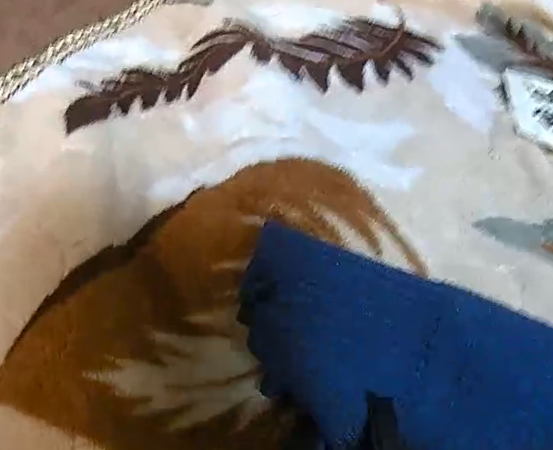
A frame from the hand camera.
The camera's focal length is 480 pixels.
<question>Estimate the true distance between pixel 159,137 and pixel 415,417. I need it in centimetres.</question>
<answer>12.5</answer>
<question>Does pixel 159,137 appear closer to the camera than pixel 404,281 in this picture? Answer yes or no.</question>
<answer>no</answer>
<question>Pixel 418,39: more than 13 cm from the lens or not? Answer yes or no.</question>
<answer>yes</answer>
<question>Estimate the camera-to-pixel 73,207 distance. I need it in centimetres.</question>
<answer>14.1</answer>
